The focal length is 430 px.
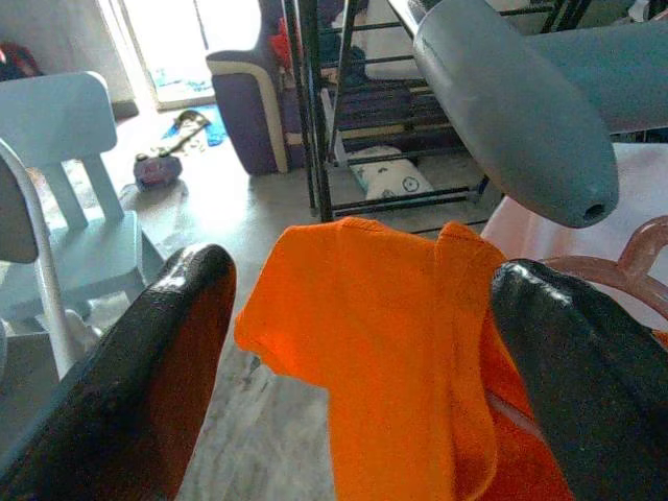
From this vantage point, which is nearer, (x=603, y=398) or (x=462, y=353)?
(x=603, y=398)

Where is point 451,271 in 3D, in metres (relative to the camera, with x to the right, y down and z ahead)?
(0.035, 0.007, 0.130)

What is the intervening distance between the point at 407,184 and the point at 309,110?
57.2 centimetres

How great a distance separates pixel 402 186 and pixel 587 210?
4.132ft

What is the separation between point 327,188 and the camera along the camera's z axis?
700mm

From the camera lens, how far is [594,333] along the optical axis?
0.068 meters

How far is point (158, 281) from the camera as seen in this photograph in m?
0.079

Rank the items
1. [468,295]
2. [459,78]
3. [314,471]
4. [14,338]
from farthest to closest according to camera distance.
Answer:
[314,471]
[14,338]
[468,295]
[459,78]

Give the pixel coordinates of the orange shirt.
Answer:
[385, 346]

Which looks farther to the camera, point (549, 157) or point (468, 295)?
point (468, 295)

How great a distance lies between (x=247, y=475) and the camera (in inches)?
31.35

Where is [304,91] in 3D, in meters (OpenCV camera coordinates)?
(-0.067, -0.326, 0.872)

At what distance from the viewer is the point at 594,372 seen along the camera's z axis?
66 mm

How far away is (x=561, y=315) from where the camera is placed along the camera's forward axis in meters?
0.076

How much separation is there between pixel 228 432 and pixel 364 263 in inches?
32.59

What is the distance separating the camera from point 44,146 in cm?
92.2

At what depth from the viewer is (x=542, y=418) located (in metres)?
0.080

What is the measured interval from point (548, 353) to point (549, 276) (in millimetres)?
17
